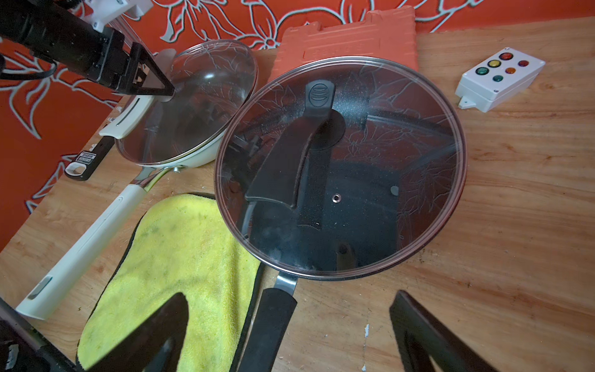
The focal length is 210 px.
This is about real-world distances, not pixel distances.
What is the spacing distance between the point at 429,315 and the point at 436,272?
222mm

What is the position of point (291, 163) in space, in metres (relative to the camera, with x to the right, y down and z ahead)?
(-0.006, -0.018, 0.179)

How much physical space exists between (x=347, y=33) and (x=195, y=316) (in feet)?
1.77

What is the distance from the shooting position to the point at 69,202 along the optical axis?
0.50m

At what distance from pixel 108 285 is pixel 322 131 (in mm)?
442

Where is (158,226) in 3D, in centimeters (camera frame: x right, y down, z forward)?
(-26.6, 7.2, 39.6)

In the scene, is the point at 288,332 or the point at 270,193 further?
the point at 288,332

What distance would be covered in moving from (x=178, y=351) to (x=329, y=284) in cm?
22.2

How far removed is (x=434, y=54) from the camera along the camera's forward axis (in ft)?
1.37

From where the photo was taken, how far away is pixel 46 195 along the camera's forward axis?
1.766 feet

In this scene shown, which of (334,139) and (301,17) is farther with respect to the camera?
(301,17)

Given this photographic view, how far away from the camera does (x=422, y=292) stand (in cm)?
25.5

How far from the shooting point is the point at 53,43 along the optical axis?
23.5 centimetres

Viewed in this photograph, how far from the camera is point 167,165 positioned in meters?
0.35

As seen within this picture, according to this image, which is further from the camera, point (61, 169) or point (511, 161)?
point (61, 169)

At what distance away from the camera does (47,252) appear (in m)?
0.44

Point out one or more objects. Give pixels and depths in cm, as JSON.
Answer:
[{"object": "white pan", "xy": [194, 159], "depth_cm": 36.1}]

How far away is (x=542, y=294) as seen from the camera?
0.23m
